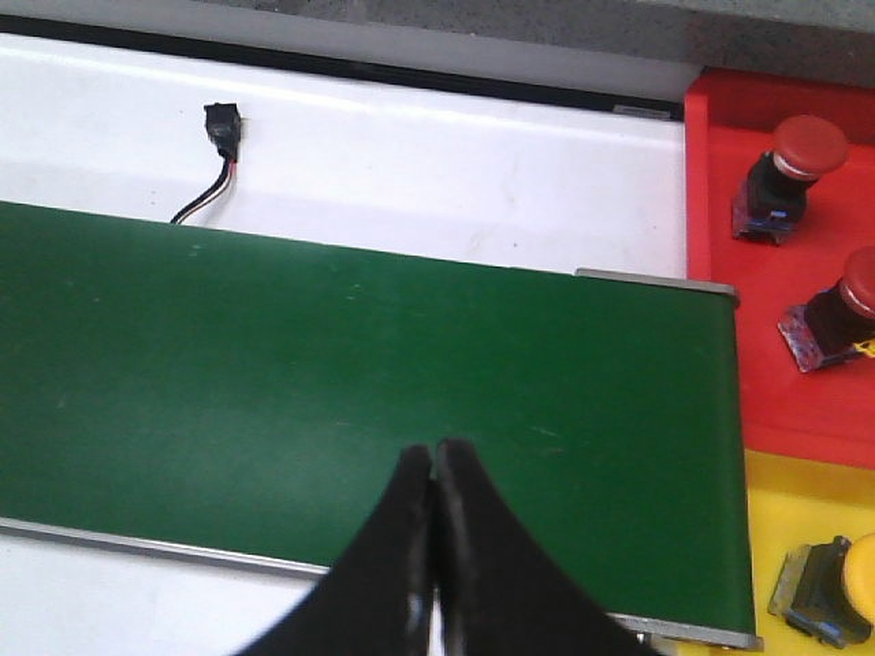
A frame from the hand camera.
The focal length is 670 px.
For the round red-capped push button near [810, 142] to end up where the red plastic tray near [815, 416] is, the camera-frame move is 0.009 m to the right, 0.144 m down and 0.011 m forward.
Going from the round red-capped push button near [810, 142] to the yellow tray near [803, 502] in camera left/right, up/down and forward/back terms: 0.009 m to the left, 0.184 m down and 0.010 m back.
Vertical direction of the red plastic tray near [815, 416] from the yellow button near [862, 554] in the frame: up
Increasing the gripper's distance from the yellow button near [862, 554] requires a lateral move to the left.
